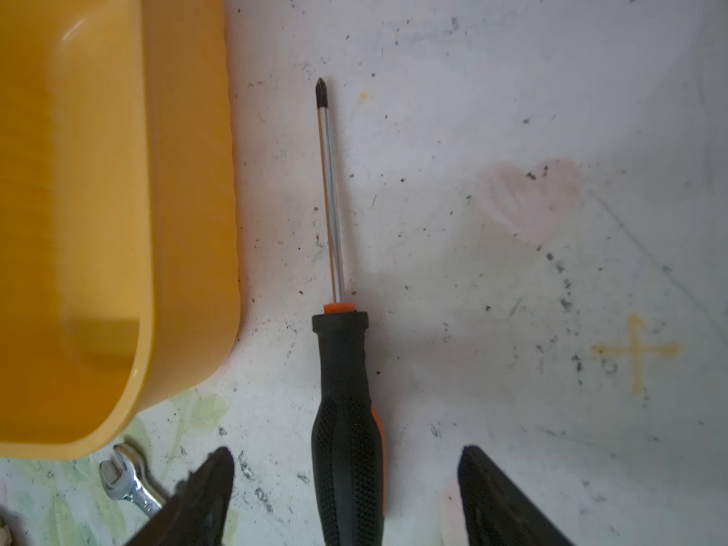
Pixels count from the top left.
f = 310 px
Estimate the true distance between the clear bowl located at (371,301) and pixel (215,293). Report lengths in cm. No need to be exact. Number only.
No clear bowl in this image.
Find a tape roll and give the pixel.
Not found.
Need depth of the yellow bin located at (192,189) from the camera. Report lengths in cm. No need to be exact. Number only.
12
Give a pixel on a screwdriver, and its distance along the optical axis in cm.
(340,369), 12 centimeters
